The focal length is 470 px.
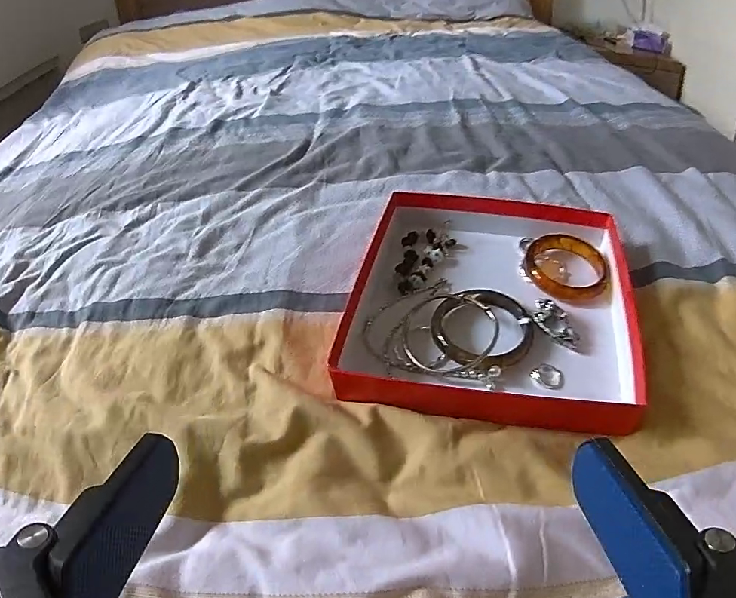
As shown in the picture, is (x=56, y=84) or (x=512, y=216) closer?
(x=512, y=216)

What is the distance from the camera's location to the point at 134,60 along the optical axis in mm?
1226

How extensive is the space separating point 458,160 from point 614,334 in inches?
11.34

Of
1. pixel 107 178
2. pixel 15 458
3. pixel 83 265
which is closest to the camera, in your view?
pixel 15 458

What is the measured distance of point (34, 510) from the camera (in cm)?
23.9

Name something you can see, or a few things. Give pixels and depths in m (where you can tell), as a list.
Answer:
- nightstand [640,65]: 1.399 m
- amber bangle [566,261]
- red tray [358,315]: 0.339 m

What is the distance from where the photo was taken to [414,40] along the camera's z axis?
3.526 ft

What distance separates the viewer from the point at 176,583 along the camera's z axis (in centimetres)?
20.6

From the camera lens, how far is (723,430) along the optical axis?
240 mm

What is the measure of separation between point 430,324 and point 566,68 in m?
0.815

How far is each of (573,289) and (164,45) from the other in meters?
1.504

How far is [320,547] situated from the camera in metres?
0.225

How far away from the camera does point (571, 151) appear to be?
533 mm

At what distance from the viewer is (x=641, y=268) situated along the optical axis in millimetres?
359

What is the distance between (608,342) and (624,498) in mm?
274

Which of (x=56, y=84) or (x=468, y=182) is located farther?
(x=56, y=84)

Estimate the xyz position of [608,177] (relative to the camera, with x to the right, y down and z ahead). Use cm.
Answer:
(28.1, -14.3, 48.1)

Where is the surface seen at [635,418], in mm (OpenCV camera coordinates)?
(164, 73, 246)
